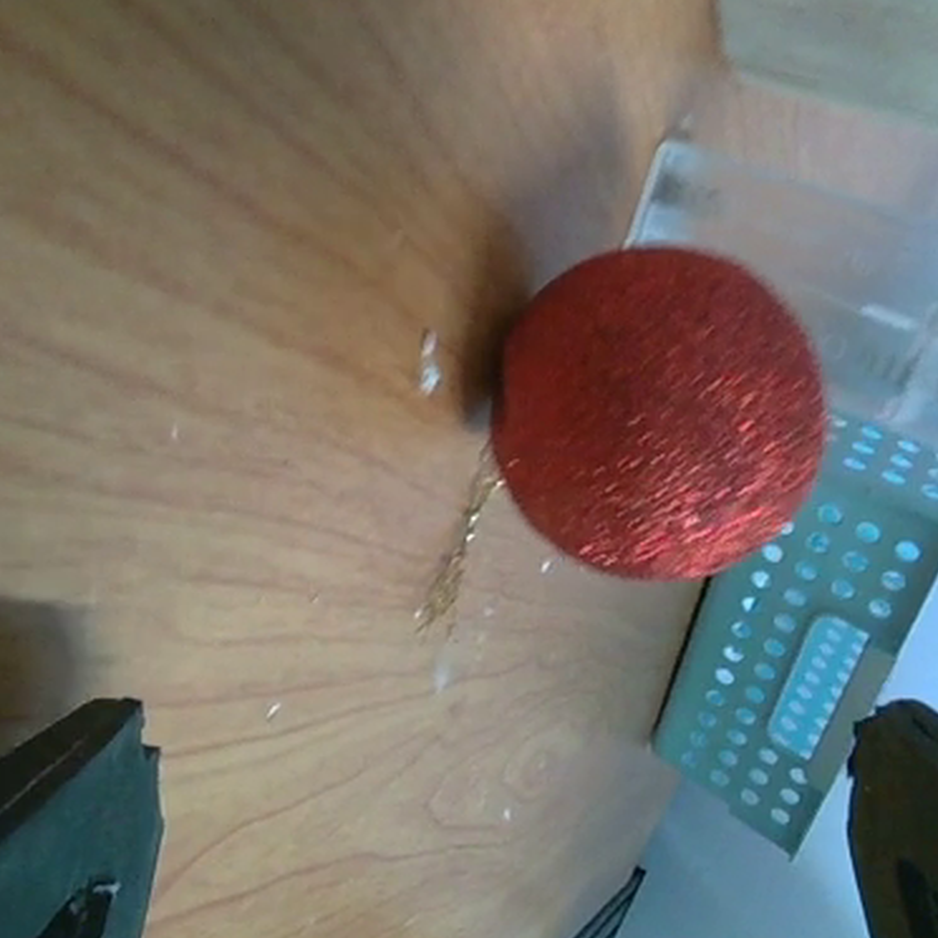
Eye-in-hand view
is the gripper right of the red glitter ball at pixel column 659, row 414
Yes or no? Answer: No
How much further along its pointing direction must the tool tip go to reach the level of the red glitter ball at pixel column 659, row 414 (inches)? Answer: 1.7 inches
